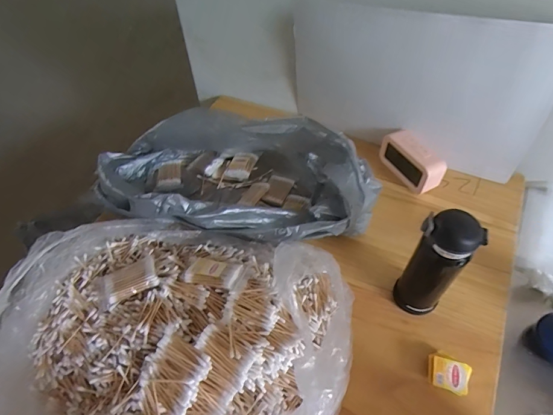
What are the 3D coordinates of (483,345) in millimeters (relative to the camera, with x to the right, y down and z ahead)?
(315, 210, 539)

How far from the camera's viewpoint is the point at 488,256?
24.15 inches

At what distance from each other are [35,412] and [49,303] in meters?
0.141

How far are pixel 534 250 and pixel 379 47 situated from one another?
48.8cm

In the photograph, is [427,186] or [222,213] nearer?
[222,213]

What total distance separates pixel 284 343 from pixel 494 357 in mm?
327

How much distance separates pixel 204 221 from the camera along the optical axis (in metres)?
0.557

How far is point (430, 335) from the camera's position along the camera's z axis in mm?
554

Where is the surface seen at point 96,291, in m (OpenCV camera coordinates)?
(-0.273, 0.127, 0.506)

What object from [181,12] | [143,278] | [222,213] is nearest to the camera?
[143,278]

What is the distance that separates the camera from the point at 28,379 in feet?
1.426

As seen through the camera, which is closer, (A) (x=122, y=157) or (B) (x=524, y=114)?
(B) (x=524, y=114)

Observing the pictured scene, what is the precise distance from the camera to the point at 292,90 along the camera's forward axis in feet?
2.804

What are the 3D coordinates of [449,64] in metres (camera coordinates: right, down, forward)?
(0.318, -0.263, 0.649)

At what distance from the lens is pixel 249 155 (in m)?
0.774

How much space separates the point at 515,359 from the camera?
59.6cm

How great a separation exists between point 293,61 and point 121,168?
44.9cm

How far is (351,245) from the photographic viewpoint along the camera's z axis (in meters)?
0.657

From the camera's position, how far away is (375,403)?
1.626 ft

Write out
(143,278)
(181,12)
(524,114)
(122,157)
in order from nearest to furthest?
(143,278), (524,114), (122,157), (181,12)

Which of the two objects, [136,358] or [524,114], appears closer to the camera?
[136,358]

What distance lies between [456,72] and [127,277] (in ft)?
2.200

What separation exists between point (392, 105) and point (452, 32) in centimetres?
17.4
